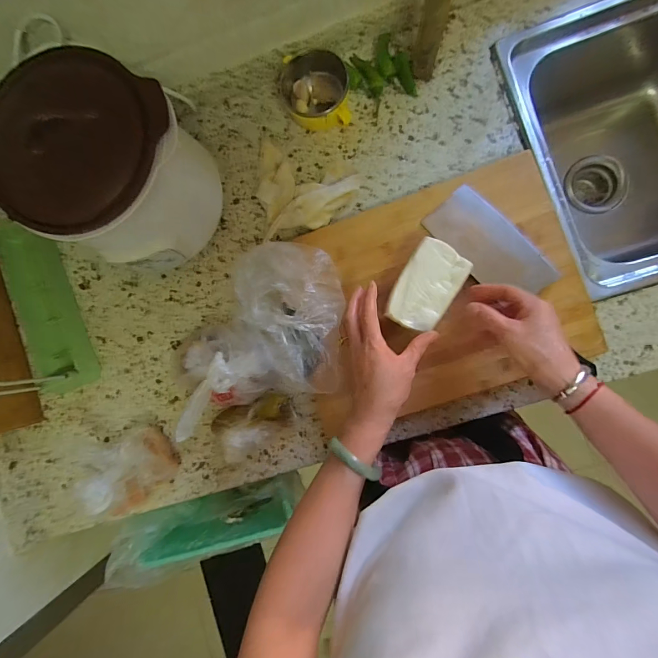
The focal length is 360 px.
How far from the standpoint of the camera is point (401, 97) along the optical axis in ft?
1.776

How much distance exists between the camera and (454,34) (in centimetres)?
53.5

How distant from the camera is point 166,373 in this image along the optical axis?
57.3 cm

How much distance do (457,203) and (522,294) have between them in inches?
7.07

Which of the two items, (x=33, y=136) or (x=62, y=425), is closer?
(x=33, y=136)

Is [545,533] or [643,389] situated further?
[643,389]

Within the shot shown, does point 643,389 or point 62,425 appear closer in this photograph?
point 62,425

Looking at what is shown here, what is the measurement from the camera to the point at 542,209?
1.628ft

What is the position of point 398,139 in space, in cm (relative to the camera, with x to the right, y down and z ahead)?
(10.3, -28.2, 54.2)

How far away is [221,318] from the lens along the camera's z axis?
22.25 inches

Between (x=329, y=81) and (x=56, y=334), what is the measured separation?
57.0 centimetres

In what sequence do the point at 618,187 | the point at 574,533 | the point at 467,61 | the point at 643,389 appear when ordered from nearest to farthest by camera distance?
the point at 574,533, the point at 467,61, the point at 618,187, the point at 643,389

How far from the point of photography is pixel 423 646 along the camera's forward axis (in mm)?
191

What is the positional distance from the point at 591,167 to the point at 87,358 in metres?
0.970

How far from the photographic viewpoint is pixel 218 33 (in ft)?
1.584

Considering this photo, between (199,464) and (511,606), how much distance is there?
0.476 metres

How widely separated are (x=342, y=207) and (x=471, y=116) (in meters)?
0.228

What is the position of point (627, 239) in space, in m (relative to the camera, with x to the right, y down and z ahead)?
(0.634, -0.190, 0.771)

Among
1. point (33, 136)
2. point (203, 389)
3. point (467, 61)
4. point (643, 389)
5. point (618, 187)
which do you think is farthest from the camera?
point (643, 389)

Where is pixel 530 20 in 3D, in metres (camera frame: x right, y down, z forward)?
(0.289, -0.444, 0.523)

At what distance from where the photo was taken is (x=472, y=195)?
1.638ft

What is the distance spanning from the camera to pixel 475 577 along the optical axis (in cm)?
22.5

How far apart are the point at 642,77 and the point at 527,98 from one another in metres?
0.328
